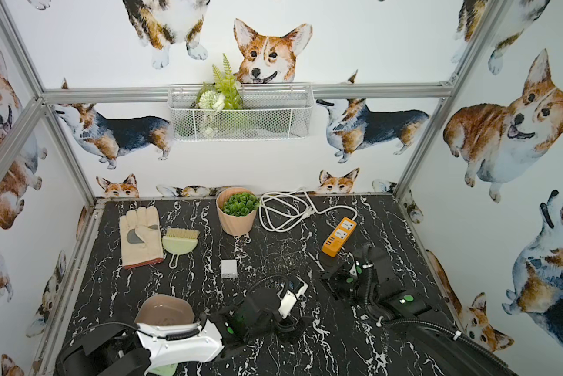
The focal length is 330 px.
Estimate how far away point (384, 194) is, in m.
1.272
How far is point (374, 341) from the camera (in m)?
0.889
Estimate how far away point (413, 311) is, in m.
0.567
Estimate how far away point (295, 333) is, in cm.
72.7
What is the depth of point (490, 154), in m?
0.854
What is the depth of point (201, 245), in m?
1.103
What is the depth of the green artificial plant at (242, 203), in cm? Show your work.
Opposite edges: (225, 203), (259, 203)
Physical span: about 11.1 cm
Apparent span = 259 - 225 = 34 px
Distance = focal length * physical span / apparent span = 330 * 11.1 / 34 = 107.7 cm
